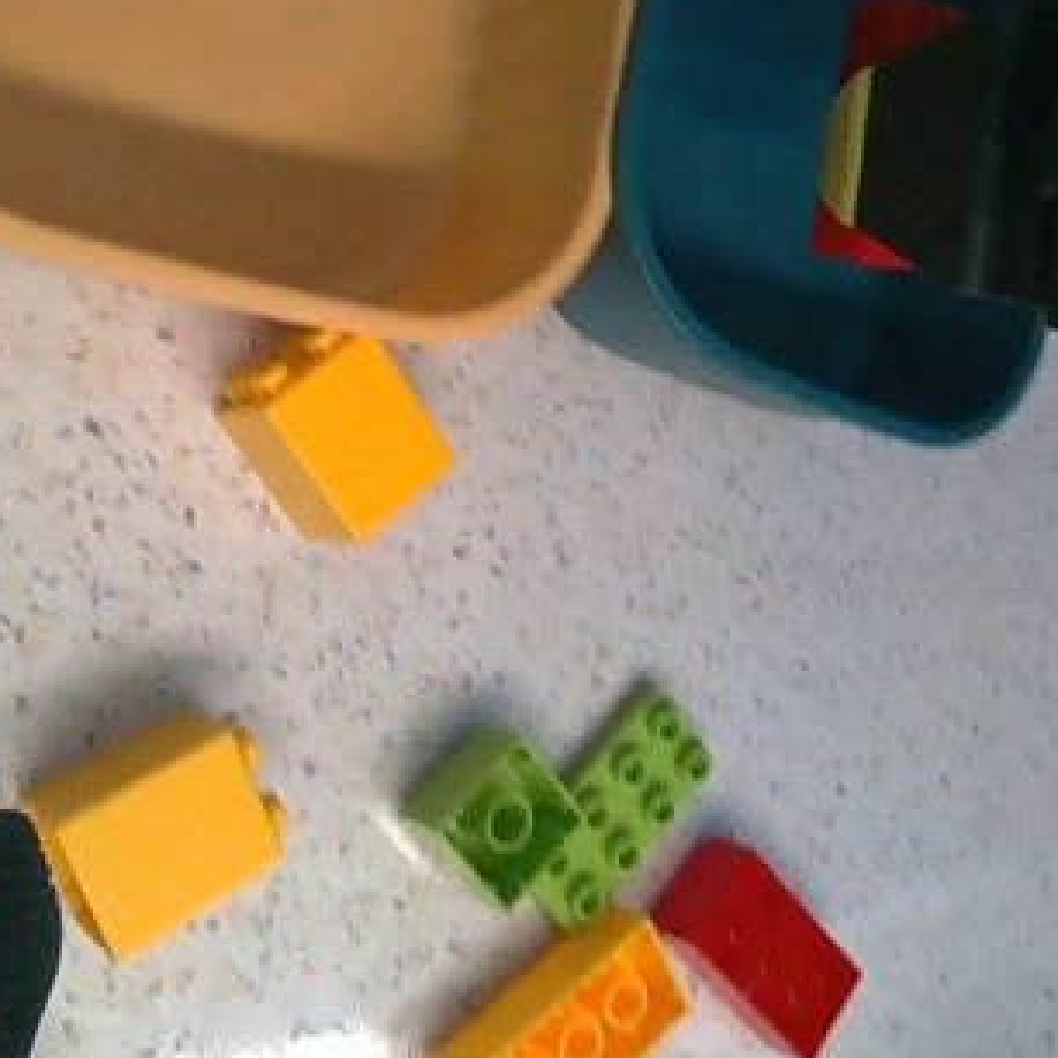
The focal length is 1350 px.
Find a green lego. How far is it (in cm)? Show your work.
Location: (648, 758)
Edge pixels: (539, 904), (682, 717)
Size in the image = sqrt((682 - 539)^2 + (904 - 717)^2) = 235 px
Physical size ≈ 6.3 cm
Distance from the camera = focal length * physical size / size in the image = 1350 * 6.3 / 235 = 36.2 cm
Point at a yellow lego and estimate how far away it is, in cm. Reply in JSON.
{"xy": [561, 1035], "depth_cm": 33.9}
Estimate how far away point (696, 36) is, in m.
0.404
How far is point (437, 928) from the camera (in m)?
0.343
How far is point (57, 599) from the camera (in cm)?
29.1
